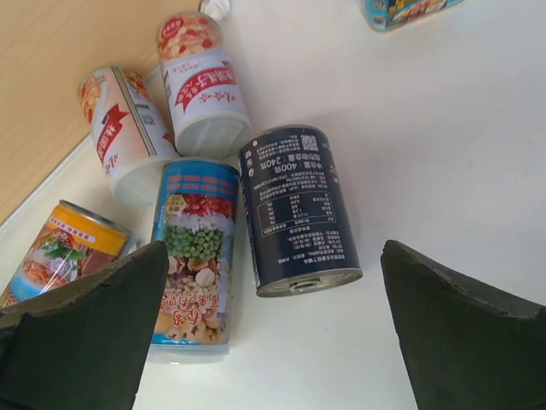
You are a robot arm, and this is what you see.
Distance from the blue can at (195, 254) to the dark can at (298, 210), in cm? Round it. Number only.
8

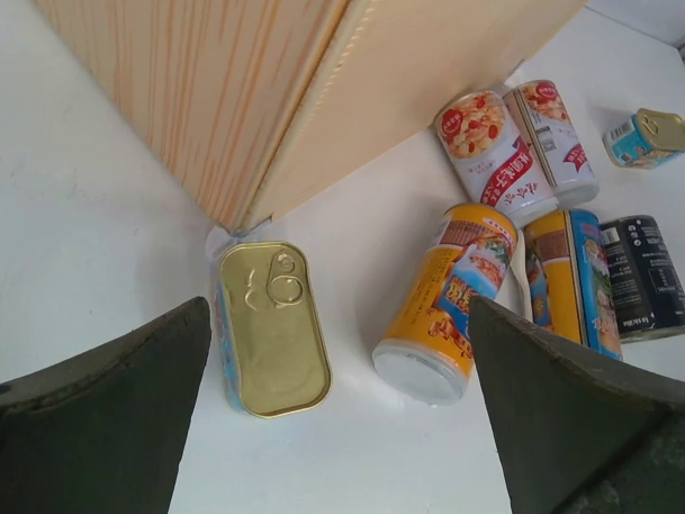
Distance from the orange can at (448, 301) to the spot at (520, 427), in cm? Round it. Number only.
19

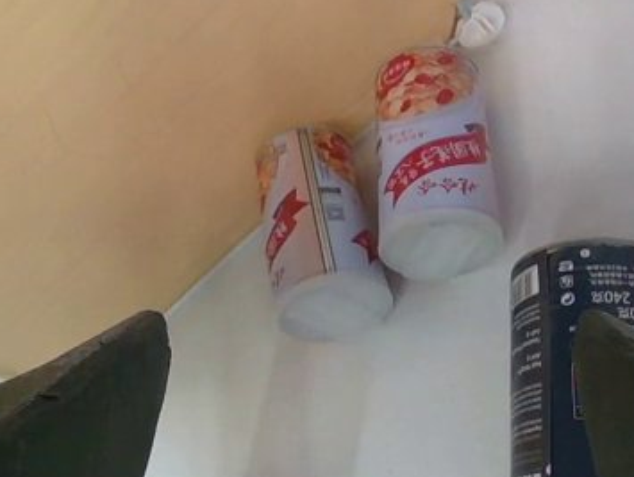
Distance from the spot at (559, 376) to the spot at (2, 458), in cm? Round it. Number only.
22

